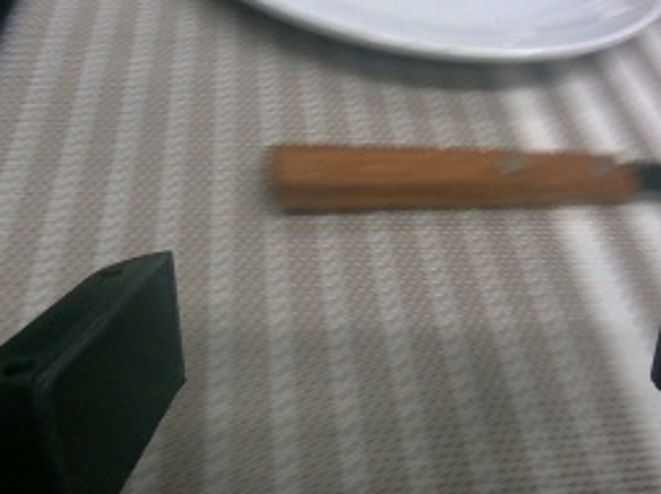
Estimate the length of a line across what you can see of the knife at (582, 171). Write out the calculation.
Real size ≈ 1.5 cm
Opposite edges: (582, 152), (582, 204)
Apparent size = 204 - 152 = 52 px
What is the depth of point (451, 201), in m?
0.149
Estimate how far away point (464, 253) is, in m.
0.143
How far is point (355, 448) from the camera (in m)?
0.111
